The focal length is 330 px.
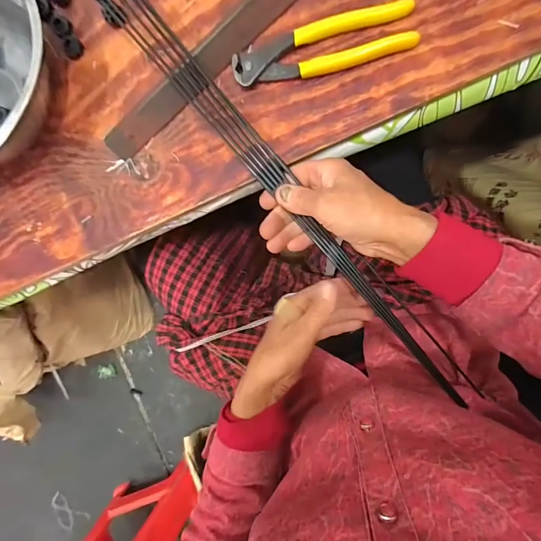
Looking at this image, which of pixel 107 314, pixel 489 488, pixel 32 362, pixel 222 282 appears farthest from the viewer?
pixel 107 314

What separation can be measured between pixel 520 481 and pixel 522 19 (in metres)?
0.363

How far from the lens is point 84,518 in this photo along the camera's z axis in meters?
1.365

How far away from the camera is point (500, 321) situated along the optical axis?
0.261 metres

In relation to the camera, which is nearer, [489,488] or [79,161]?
[489,488]

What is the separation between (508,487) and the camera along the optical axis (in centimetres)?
16.5

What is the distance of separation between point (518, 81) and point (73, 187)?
1.519ft

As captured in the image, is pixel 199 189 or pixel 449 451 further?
pixel 199 189

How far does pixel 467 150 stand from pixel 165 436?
4.561ft

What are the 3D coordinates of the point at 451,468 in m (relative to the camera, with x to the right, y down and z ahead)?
(0.113, 0.124, 0.192)

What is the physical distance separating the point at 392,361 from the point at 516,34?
0.334m

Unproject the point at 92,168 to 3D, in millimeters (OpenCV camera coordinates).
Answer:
(-190, -107, 376)

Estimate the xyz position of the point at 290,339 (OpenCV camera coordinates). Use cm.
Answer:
(2.0, 6.7, 31.0)

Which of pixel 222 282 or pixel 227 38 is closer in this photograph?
pixel 227 38

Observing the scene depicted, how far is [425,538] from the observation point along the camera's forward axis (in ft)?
0.566

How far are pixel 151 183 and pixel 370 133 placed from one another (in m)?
0.230

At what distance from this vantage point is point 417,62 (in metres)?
0.312

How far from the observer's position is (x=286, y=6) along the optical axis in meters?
0.328

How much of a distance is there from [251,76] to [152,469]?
1.460 meters

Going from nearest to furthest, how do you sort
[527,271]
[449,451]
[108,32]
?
[449,451], [527,271], [108,32]

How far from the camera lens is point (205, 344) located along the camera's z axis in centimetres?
47.7

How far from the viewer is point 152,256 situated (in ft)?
1.714

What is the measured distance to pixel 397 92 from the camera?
31.6 centimetres
